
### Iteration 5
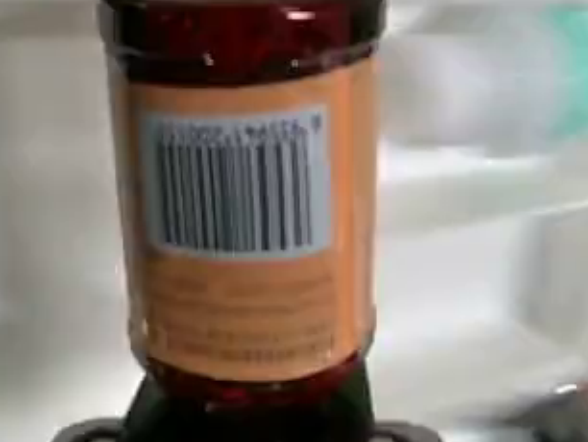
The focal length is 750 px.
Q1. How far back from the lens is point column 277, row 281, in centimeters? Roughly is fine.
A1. approximately 11 centimetres

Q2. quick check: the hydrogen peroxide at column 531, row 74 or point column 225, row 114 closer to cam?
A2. point column 225, row 114

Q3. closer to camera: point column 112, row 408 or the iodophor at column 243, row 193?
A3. the iodophor at column 243, row 193

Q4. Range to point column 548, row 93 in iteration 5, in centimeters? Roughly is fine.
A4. approximately 23 centimetres


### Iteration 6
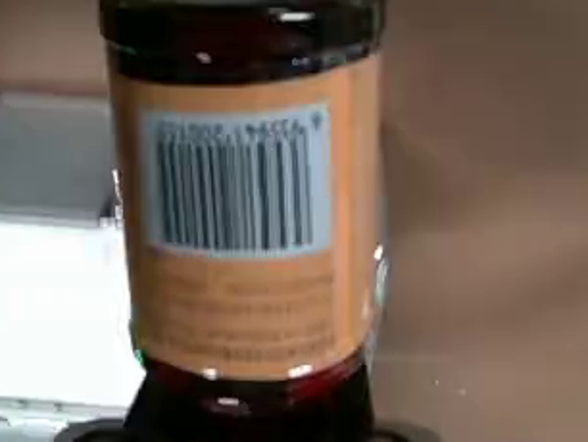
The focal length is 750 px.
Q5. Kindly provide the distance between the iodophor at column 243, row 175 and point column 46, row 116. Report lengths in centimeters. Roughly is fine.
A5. approximately 35 centimetres

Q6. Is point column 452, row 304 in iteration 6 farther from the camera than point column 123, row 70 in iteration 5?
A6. yes

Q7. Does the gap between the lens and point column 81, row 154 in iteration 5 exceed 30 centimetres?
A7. no


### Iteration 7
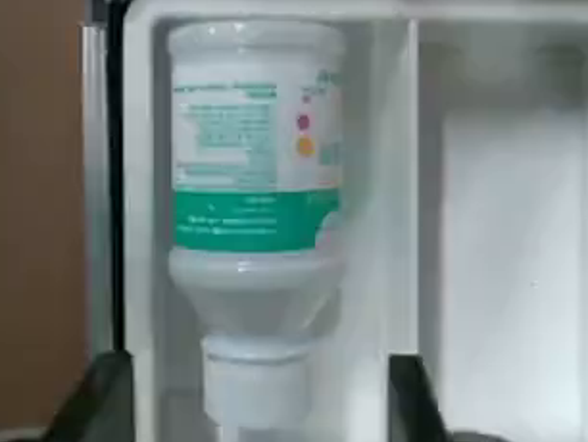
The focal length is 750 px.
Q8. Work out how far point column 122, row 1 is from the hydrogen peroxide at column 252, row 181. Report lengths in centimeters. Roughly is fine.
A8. approximately 5 centimetres

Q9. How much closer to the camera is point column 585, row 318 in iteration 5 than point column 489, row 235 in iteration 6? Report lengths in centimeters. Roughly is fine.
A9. 22 centimetres

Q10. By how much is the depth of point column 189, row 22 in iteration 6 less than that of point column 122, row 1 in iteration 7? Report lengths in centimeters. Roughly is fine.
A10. 8 centimetres

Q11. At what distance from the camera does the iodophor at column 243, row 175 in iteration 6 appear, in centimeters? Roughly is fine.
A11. approximately 10 centimetres

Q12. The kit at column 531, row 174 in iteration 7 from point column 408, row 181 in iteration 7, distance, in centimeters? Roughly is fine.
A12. approximately 6 centimetres

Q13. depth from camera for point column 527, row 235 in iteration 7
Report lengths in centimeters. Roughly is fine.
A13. approximately 23 centimetres

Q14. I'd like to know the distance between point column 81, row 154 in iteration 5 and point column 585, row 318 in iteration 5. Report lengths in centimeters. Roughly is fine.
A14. approximately 20 centimetres

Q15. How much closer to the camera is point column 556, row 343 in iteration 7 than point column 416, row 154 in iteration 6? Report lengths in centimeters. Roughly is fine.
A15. 23 centimetres

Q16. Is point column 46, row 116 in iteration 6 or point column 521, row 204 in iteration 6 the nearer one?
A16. point column 46, row 116 in iteration 6

